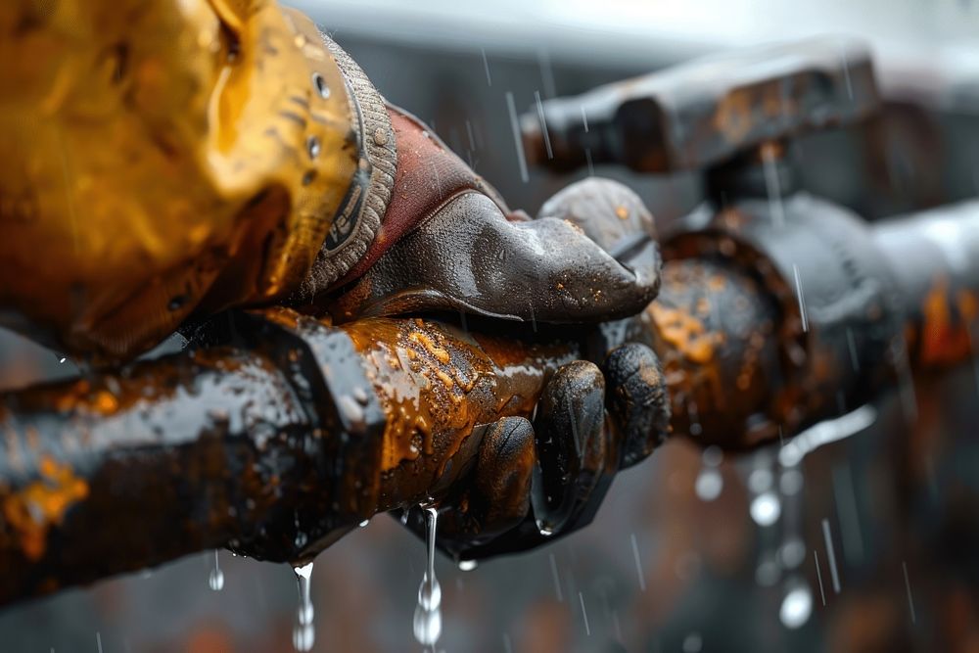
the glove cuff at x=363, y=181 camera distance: 58 centimeters
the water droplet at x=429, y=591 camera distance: 62 centimeters
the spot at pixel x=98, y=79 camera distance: 50 centimeters
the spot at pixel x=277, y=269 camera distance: 55 centimeters
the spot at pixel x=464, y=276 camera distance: 60 centimeters
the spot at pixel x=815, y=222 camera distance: 79 centimeters
